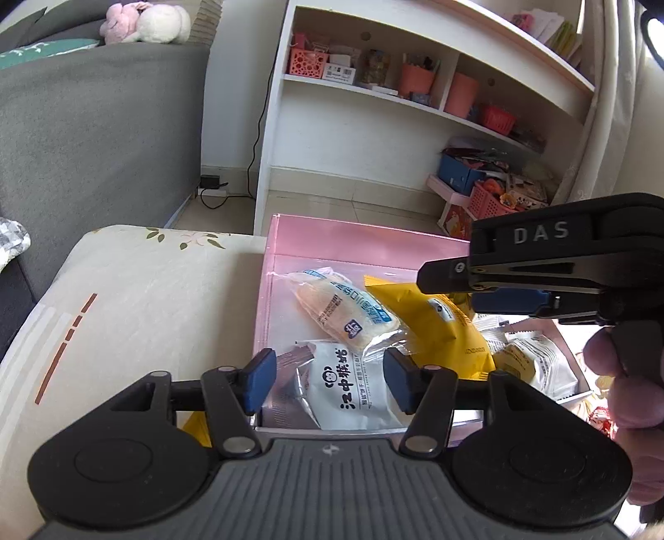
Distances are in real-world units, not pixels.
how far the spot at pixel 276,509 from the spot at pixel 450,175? 1184 mm
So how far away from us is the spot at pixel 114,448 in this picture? 49 mm
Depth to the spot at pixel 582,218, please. 70 mm
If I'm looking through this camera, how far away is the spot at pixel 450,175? 1042 mm
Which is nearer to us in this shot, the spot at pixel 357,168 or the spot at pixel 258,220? the spot at pixel 258,220
